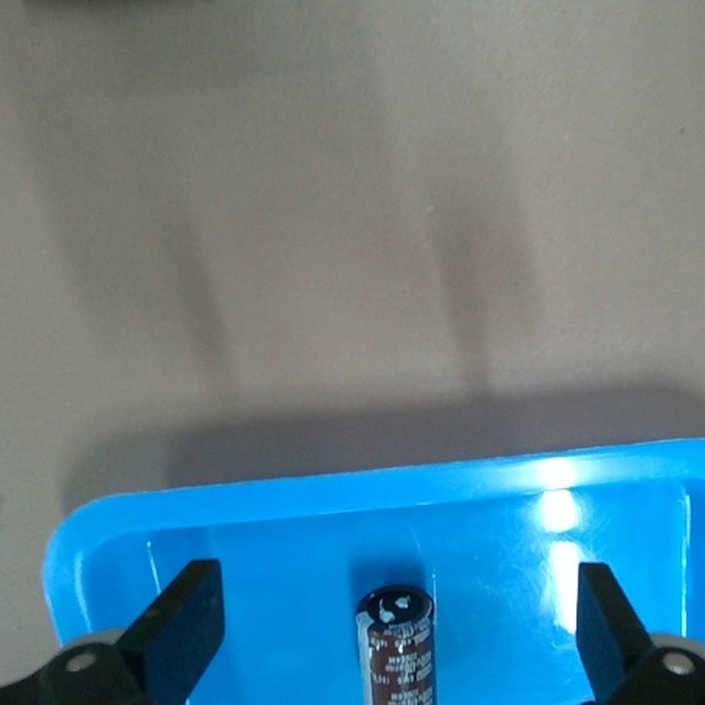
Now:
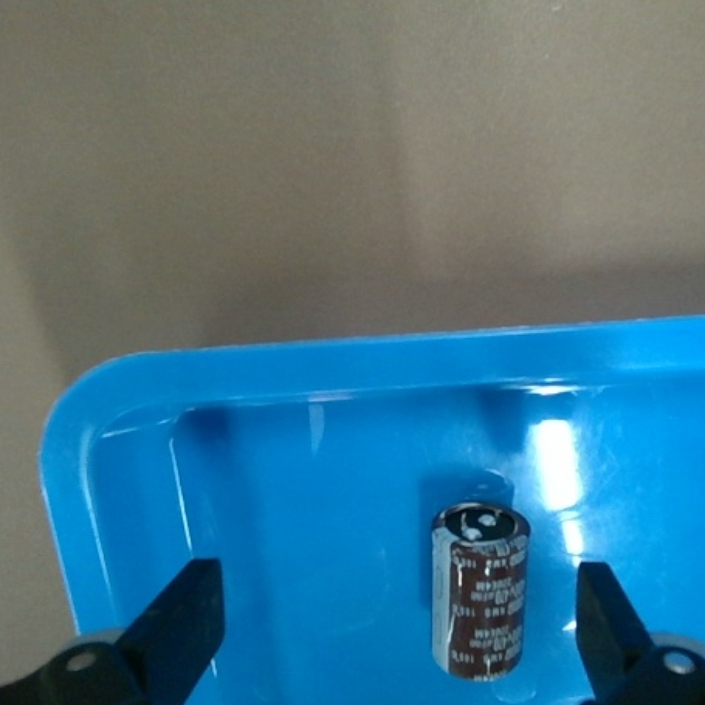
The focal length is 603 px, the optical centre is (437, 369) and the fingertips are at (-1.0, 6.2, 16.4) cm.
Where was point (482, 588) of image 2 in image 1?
[393, 661]
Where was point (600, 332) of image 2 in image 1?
[497, 465]
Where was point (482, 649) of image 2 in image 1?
out of view
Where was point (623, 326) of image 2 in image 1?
[515, 460]
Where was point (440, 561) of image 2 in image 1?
[362, 640]
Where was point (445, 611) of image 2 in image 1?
[368, 679]
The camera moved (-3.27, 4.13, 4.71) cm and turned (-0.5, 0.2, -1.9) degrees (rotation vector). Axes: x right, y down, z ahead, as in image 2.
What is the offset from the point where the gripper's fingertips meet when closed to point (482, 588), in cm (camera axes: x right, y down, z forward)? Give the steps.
In image 1: (393, 661)
Lens distortion: small
Corrected for the turn = (393, 661) rotated by (0.5, -0.2, 1.9) degrees = (382, 653)
Shift in x = 382 - 482 = -100 px
Pixels from centre = 382 - 437 = -55 px
Depth = (focal length * move right - pixels from centre * move ahead) / shift = (603 * (-3.27) - (-55) * 4.71) / (-100) = (-1971.81 - (-259.05)) / (-100) = -1712.76 / (-100) = 17.1 cm
Right of the camera = (x - centre x) * depth / focal length = (482 - 437) * 17.1 / 603 = 1.3 cm
Down from the camera = (y - centre y) * depth / focal length = (588 - 369) * 17.1 / 603 = 6.2 cm
Offset = (right, down, depth) - fingertips = (1.3, 6.2, 17.1) - (-1.0, 6.2, 16.4) = (2.3, 0.0, 0.7) cm
Is that point where the fingertips would close? maybe
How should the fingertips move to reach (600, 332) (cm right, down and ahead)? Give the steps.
In image 1: (497, 465)
Lens distortion: small
Corrected for the turn = (497, 465) rotated by (0.5, -0.2, 1.9) degrees = (492, 461)
Shift in y = 461 - 332 = 129 px
Pixels from centre = 461 - 369 = 92 px
Depth = (focal length * move down - pixels from centre * move ahead) / shift = (603 * 4.13 - 92 * 4.71) / 129 = (2490.39 - 433.32) / 129 = 2057.07 / 129 = 15.9 cm
Right of the camera = (x - centre x) * depth / focal length = (600 - 437) * 15.9 / 603 = 4.3 cm
Down from the camera = (y - centre y) * depth / focal length = (332 - 369) * 15.9 / 603 = -1.0 cm
Offset = (right, down, depth) - fingertips = (4.3, -1.0, 15.9) - (-1.0, 6.2, 16.4) = (5.3, -7.2, -0.5) cm
Is that point where the fingertips would close? no
